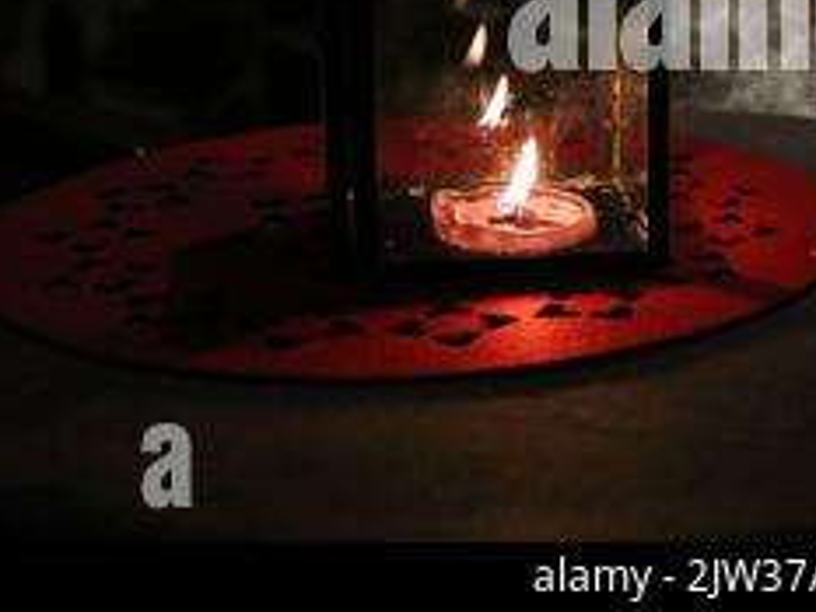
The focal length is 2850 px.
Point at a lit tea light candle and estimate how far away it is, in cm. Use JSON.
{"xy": [513, 215], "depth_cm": 116.5}
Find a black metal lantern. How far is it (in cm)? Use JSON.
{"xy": [460, 5], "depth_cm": 114.1}
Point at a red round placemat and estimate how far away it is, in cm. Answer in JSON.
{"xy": [285, 295], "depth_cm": 112.4}
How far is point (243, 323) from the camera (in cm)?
109.2
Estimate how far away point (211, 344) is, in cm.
106.9
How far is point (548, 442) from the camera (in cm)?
99.3
